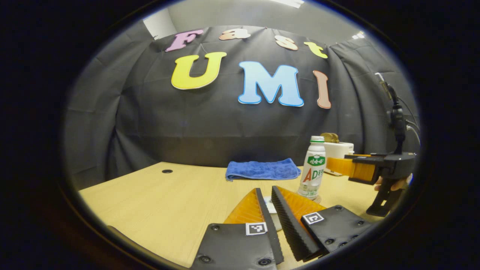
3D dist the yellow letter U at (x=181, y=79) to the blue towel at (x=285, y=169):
0.839 m
